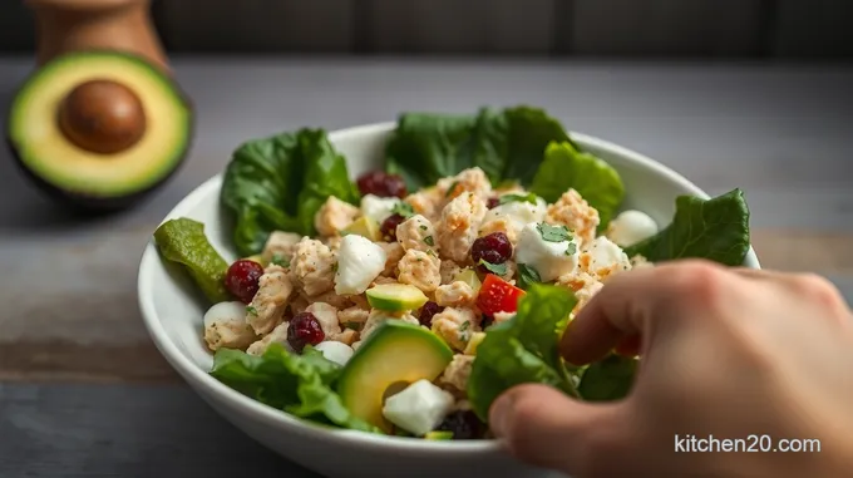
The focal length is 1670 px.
Q1. What's farther from the viewpoint: the spot at pixel x=818, y=210 or the white mozzarella cube at x=418, y=407?
A1. The spot at pixel x=818, y=210.

Q2. What's farther from the viewpoint: the salad in bowl or the spot at pixel x=103, y=176?
A2. The spot at pixel x=103, y=176.

Q3. What's farther from the viewpoint: the spot at pixel x=612, y=377 or the spot at pixel x=59, y=153?
A3. The spot at pixel x=59, y=153.

Q4. what is distance of the bowl rim to the camera
No need to be exact.
A4. ~21 inches.

Q5. Now find how far the bowl rim at x=297, y=423 is from the salad in bowl at x=425, y=267. No need to be exact.
A5. ~4 inches.

